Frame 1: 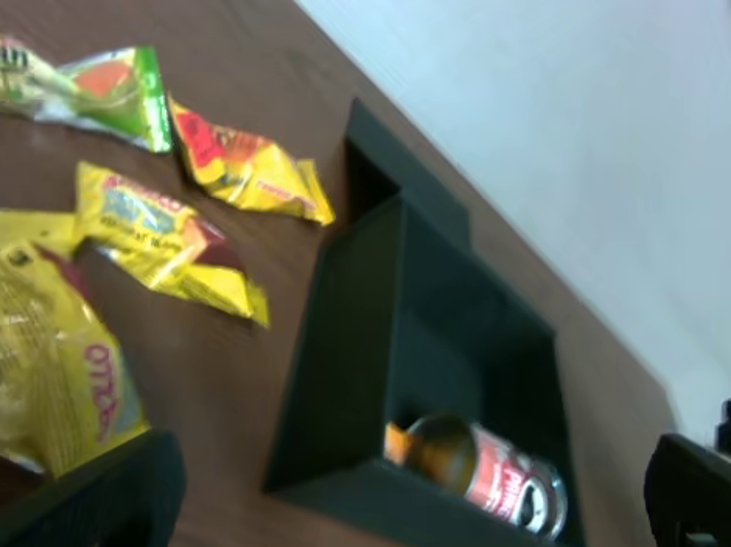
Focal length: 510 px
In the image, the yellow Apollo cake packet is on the left.
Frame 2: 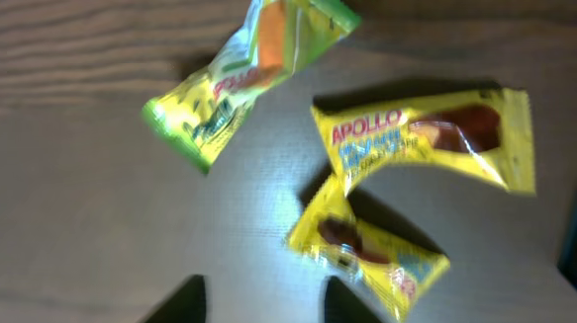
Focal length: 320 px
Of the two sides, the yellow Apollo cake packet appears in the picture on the right.
